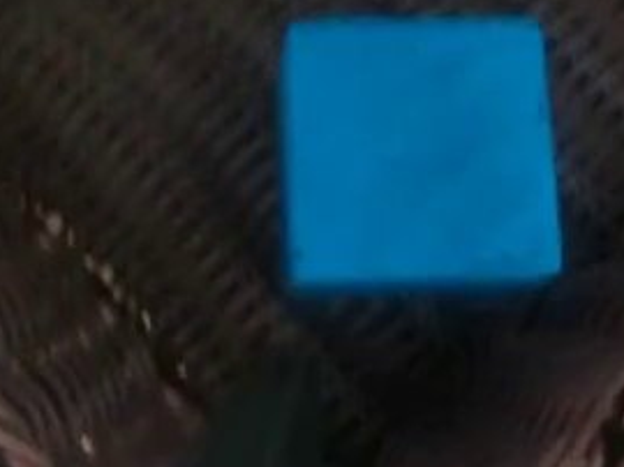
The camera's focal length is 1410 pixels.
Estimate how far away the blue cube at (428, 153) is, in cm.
25.6
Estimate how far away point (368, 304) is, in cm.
29.9
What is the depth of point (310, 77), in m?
0.257
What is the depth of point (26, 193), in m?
0.304
